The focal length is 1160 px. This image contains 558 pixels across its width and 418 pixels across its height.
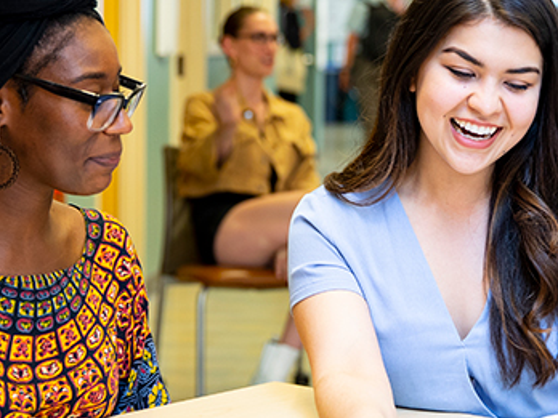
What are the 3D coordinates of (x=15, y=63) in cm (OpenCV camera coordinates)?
(-38, -21, 173)

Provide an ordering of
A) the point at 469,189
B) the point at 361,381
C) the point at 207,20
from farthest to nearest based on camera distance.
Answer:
the point at 207,20 → the point at 469,189 → the point at 361,381

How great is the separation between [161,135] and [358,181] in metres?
4.58

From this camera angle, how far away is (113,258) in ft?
6.21

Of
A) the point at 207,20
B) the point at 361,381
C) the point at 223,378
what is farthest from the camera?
the point at 207,20

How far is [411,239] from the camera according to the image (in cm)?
187

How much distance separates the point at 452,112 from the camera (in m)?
1.87

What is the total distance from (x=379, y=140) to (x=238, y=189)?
2.38 m

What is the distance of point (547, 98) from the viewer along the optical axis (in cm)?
194

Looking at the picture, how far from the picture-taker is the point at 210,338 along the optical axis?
529cm

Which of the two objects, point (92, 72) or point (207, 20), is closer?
point (92, 72)

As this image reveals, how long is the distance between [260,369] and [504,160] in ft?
6.17

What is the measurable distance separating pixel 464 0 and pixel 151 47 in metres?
4.40

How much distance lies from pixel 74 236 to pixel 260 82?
301 centimetres

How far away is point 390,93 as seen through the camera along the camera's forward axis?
1.99 metres

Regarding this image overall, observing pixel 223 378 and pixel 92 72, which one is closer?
pixel 92 72

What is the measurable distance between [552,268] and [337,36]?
16.5m

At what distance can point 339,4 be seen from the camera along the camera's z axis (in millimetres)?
17787

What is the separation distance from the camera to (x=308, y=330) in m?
1.78

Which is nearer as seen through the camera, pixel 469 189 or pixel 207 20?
pixel 469 189

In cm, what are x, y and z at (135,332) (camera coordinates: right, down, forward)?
(-23, 20, 188)

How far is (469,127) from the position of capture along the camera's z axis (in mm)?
1860

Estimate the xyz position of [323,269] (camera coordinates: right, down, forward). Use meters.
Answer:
(0.07, 0.09, 1.81)
